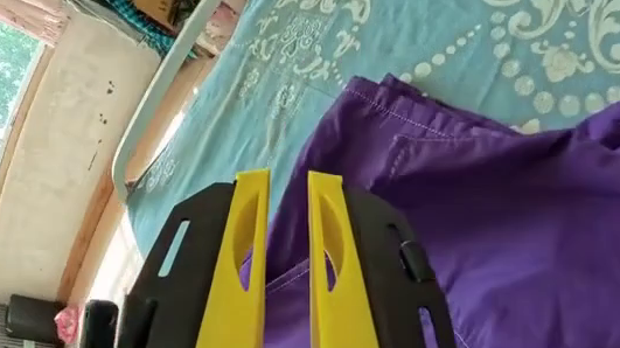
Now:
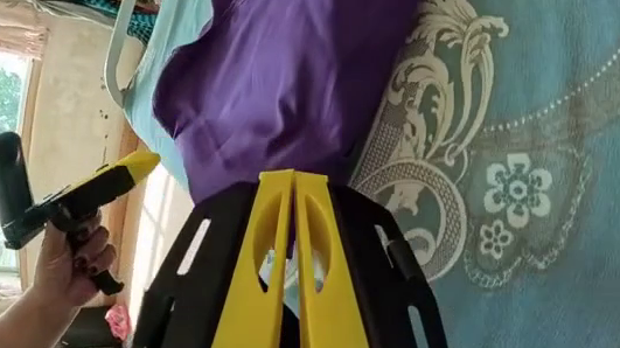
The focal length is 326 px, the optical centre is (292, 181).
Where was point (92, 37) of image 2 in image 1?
[111, 40]
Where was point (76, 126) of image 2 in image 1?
[72, 123]
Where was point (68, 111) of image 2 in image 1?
[68, 106]
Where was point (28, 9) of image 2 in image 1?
out of view
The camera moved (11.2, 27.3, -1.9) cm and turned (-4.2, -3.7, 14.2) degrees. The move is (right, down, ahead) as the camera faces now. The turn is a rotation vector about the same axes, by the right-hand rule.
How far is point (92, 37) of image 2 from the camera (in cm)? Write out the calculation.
Match in image 1: (111, 40)
Lens distortion: too large to triangulate
Depth by eye ≈ 226.5 cm
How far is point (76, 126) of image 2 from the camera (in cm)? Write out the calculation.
Match in image 1: (72, 123)
Lens distortion: too large to triangulate
Depth by eye ≈ 248.6 cm
